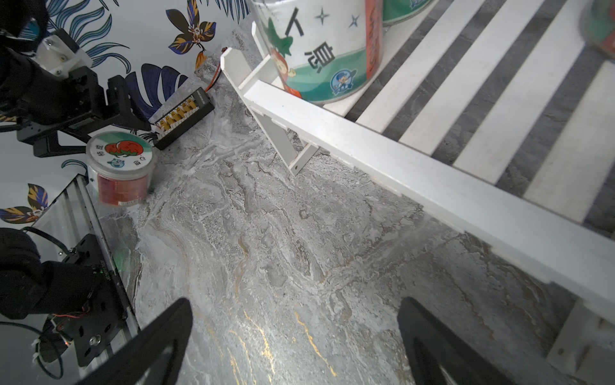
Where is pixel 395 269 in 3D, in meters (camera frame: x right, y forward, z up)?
(0.101, 0.223, -0.078)

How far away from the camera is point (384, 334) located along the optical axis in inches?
8.00

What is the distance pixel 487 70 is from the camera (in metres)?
0.13

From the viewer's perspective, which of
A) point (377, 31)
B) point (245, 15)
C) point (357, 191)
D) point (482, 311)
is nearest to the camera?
point (377, 31)

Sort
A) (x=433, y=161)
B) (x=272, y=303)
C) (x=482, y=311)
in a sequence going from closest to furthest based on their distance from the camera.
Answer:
(x=433, y=161) → (x=482, y=311) → (x=272, y=303)

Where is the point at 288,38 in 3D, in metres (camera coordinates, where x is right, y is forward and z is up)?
(-0.005, 0.124, 0.081)

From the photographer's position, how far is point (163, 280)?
0.30m

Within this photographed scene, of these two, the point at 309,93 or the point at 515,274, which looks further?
the point at 515,274

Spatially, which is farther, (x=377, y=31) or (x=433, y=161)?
(x=377, y=31)

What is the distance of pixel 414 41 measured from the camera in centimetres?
17.0

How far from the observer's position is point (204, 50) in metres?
0.58

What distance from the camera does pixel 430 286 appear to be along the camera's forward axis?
20.8cm

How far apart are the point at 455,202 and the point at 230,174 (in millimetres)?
310

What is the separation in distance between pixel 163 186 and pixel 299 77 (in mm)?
348

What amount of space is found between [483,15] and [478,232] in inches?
6.16

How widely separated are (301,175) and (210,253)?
163mm

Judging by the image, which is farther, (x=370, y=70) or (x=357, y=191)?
(x=357, y=191)

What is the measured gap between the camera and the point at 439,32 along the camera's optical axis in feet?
0.52

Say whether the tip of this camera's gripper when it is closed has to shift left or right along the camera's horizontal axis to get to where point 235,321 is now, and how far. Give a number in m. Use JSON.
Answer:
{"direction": "left", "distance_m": 0.073}

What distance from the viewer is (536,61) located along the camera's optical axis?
126 mm

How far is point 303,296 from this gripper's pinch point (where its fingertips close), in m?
0.16

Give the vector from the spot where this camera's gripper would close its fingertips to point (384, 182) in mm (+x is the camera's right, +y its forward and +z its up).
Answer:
(49, 27, 54)

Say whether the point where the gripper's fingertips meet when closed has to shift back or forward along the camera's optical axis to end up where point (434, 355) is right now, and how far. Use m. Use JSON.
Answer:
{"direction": "back", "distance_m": 0.021}

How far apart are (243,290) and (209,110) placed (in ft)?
1.10

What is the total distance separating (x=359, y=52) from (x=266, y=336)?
260mm

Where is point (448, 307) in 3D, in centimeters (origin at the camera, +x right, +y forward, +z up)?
(13.8, 19.7, -10.2)

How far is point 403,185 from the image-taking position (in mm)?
112
